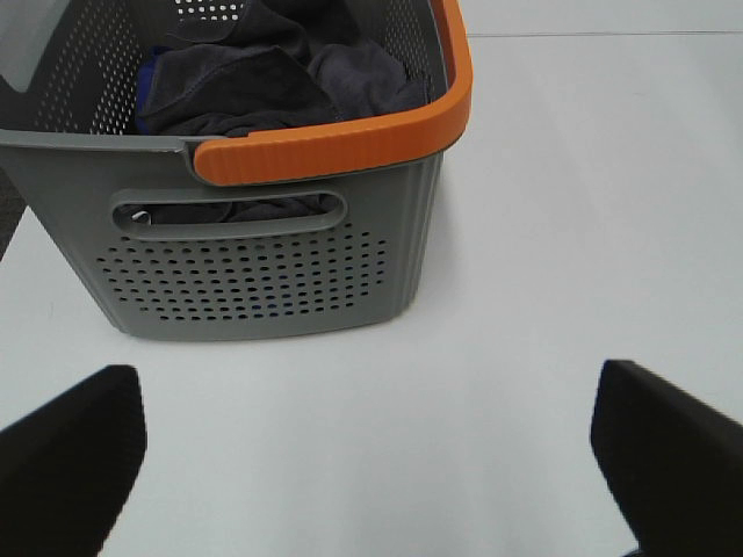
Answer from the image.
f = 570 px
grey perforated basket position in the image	column 257, row 273
